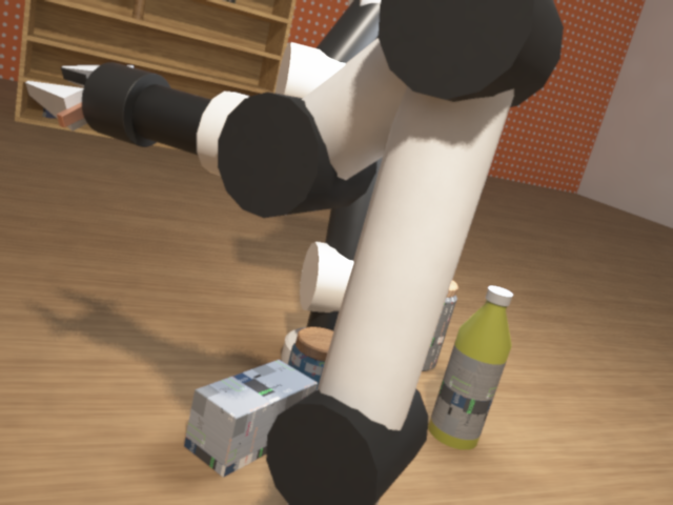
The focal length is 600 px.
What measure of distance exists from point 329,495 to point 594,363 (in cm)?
93.3

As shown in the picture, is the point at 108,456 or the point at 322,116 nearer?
the point at 322,116

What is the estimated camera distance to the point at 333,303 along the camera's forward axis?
801 mm

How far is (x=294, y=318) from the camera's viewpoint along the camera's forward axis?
3.363 ft

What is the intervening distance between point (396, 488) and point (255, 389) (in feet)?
0.616

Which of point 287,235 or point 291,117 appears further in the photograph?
point 287,235

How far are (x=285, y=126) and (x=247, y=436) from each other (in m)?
0.348

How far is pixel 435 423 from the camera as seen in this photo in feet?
2.508

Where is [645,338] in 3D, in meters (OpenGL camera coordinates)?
(0.726, -0.202, -1.409)

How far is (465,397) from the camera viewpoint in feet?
2.410

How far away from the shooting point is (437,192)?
1.119ft

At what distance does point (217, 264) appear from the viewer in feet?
3.897

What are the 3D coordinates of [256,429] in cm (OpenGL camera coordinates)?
(-8.3, -18.2, -61.5)

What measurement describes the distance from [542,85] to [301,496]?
30.4 cm

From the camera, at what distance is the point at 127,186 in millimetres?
1601

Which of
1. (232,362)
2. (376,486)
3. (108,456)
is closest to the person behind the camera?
(376,486)

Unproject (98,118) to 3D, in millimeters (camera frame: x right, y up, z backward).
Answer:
(-190, 107, -477)

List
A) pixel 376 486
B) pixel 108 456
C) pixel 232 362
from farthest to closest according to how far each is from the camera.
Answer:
pixel 232 362
pixel 108 456
pixel 376 486

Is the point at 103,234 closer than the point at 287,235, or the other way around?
the point at 103,234

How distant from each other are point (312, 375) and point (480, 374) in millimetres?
202

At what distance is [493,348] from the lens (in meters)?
0.715

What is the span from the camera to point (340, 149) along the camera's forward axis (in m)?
0.388

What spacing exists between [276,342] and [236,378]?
0.879 ft
